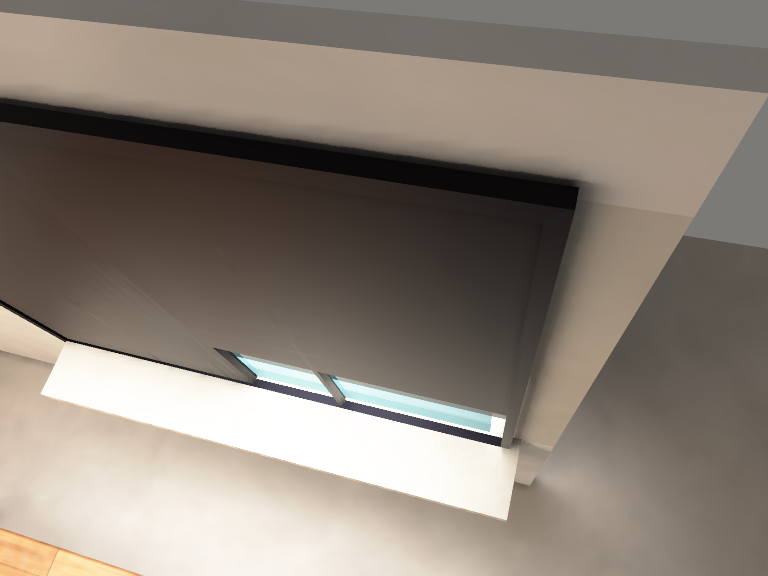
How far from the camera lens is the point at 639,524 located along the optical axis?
2693mm

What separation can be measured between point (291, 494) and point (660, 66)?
9.019ft

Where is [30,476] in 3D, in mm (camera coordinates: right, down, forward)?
(-1785, 952, 3149)

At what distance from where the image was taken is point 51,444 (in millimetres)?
3205

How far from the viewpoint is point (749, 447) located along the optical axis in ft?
9.060

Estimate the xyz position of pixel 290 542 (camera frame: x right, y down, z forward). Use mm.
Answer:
(-428, 1164, 2852)

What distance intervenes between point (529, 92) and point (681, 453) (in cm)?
266.4

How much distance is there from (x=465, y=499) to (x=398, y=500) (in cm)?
100.5

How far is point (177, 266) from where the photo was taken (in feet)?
4.077

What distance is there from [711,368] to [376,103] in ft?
9.168

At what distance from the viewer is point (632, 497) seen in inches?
107.89

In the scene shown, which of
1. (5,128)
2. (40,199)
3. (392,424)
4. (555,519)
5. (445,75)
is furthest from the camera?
(555,519)

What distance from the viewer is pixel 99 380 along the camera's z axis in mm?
2267

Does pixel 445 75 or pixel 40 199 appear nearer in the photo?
pixel 445 75

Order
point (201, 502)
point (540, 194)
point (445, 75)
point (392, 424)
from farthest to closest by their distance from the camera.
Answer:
point (201, 502) > point (392, 424) > point (540, 194) > point (445, 75)

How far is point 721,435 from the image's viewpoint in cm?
279.7

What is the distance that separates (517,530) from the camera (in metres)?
2.747

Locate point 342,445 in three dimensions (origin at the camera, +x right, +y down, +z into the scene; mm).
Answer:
(-136, 518, 2051)

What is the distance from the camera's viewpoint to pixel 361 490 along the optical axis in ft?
9.533

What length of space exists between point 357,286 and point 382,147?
0.383 meters

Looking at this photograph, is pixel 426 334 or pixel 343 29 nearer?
pixel 343 29

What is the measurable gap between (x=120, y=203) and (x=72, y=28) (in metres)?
0.379
